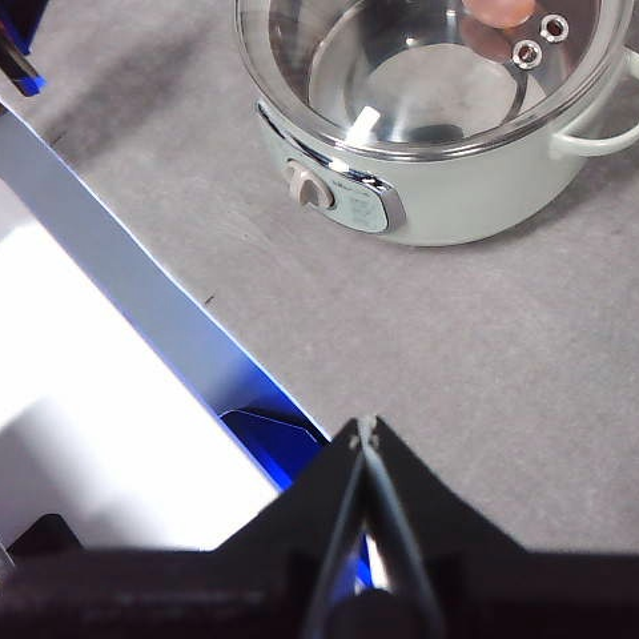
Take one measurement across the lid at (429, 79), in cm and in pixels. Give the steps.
Actual span ≈ 19.6 cm
Opposite edges: (256, 79), (594, 79)
Apparent span = 594 − 256 = 338 px
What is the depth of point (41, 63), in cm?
56.7
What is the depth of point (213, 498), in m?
0.428
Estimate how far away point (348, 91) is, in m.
0.465
